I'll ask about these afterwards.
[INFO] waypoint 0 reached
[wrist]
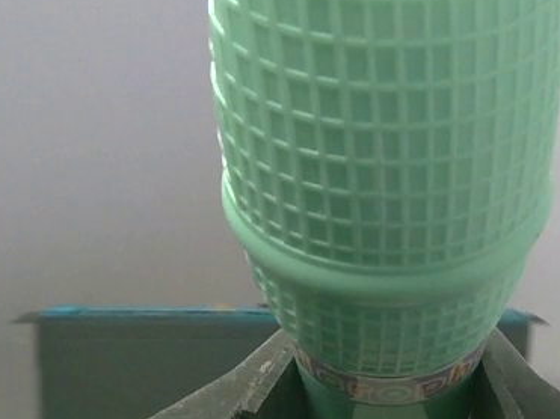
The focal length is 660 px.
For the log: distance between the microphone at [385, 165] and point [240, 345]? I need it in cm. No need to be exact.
55
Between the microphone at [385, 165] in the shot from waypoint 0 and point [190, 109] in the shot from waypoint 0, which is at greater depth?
point [190, 109] in the shot from waypoint 0
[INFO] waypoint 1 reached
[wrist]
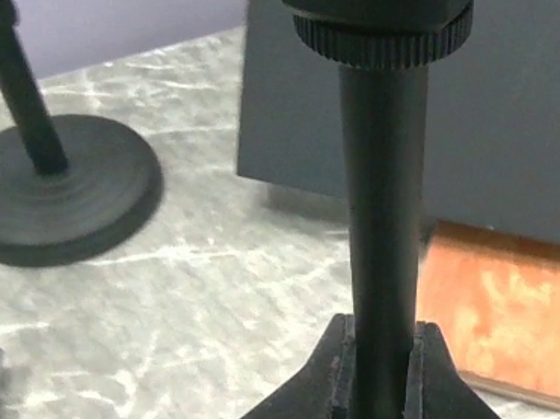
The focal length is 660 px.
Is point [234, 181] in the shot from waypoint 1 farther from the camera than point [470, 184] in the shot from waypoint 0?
yes
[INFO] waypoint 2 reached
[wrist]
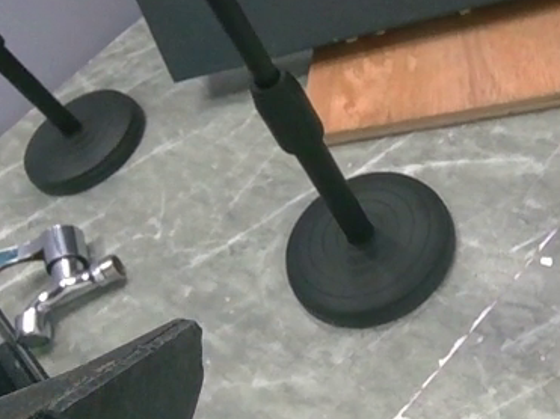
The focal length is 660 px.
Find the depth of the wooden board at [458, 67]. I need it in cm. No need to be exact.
46
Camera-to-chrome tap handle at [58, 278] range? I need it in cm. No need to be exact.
50
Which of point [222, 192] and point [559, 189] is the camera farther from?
point [222, 192]
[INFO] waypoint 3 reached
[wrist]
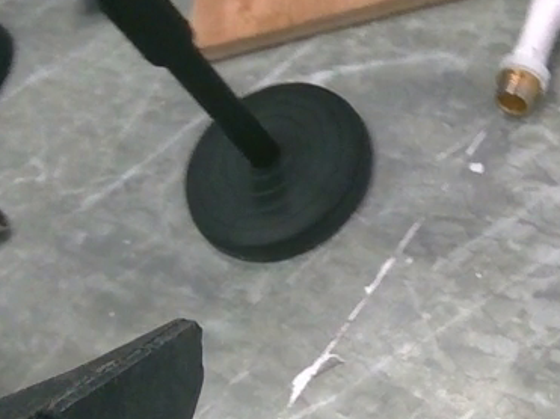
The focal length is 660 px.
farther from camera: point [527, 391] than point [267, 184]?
no
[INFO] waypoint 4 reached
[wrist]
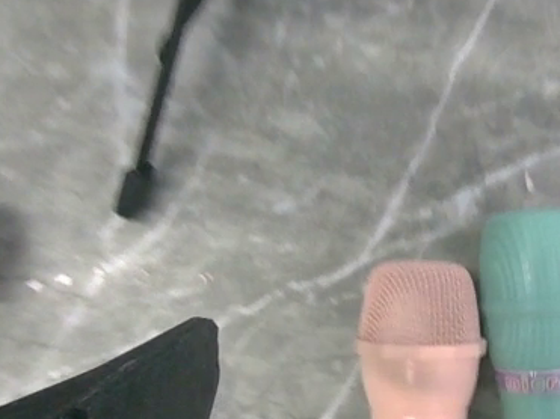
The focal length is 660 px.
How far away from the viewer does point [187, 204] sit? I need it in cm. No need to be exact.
28
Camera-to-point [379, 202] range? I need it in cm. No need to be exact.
28
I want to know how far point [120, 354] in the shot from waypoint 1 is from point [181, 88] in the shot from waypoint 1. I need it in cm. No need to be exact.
21
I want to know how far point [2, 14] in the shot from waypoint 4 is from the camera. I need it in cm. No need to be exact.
30
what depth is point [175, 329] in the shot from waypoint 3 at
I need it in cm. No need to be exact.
14
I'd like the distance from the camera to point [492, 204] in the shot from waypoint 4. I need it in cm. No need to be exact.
27
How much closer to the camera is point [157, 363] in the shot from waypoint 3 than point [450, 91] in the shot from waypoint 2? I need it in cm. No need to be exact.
32
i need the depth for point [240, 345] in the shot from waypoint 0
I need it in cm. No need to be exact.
60
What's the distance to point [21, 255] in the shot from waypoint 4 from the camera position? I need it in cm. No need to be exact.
28
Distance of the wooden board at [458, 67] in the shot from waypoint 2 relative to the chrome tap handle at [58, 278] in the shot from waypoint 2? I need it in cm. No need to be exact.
32
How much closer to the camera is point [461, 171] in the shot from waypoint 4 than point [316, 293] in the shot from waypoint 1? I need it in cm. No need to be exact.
7
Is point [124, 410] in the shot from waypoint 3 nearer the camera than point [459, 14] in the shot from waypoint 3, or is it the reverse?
point [124, 410] in the shot from waypoint 3
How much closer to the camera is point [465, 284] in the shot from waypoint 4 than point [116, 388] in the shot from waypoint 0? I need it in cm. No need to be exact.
37
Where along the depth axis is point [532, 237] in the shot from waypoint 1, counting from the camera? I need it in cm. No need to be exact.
33
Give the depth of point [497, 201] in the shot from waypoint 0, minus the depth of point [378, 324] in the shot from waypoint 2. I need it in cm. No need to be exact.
-31
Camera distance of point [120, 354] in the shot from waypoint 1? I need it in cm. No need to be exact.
33
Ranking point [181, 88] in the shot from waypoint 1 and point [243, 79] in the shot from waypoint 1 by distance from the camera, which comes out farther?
point [181, 88] in the shot from waypoint 1
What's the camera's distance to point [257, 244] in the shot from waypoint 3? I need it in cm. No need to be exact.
36
